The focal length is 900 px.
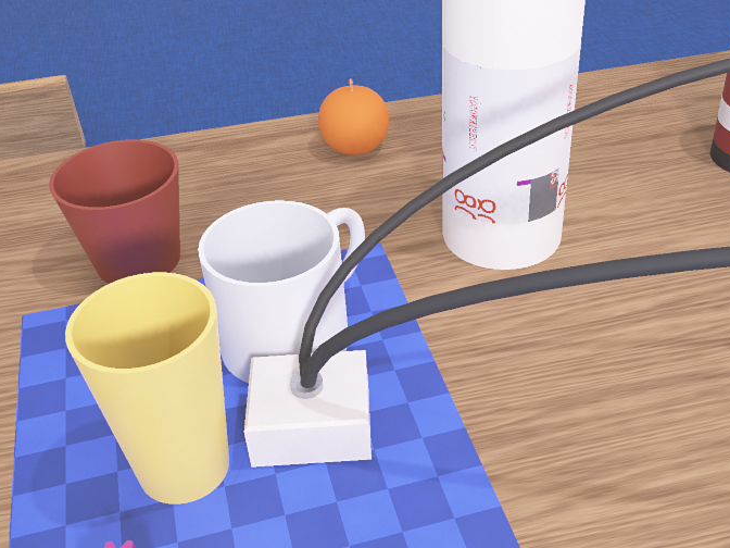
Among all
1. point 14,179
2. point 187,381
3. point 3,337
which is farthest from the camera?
point 14,179

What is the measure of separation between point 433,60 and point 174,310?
2.464 meters

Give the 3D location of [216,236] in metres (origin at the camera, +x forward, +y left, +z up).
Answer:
(0.560, 0.092, 0.023)

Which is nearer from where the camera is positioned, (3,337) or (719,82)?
(3,337)

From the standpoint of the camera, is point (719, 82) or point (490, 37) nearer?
point (490, 37)

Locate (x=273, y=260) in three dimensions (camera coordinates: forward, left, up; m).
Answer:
(0.600, 0.061, 0.009)

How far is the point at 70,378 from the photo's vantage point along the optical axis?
1.896ft

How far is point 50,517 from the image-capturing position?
0.496 metres

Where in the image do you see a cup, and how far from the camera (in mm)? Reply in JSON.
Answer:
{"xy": [124, 226], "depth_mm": 603}

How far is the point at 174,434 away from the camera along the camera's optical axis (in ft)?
1.491

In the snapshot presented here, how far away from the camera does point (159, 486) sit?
486 mm

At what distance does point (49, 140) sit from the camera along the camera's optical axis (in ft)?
8.105

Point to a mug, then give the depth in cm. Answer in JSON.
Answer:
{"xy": [269, 257], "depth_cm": 59.7}

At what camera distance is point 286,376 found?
1.707ft

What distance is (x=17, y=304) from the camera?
0.640 meters

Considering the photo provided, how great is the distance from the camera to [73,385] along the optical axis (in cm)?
57.3

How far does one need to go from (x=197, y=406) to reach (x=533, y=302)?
10.16 inches

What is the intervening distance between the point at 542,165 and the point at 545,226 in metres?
0.053

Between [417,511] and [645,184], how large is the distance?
35.9cm
